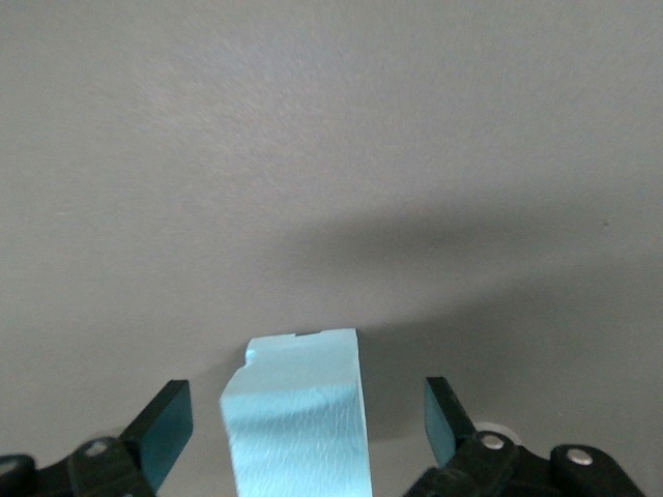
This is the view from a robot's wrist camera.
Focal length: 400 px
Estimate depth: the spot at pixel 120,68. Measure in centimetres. I'd estimate 19.8 cm.
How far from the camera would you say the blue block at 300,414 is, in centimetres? Looks like 15.7 cm.
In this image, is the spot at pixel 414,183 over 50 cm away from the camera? no
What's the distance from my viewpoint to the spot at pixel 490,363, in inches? Roughly 8.7 in from the viewpoint.
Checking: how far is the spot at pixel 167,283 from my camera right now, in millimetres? Somewhere near 217 mm.
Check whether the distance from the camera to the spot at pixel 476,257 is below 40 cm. yes
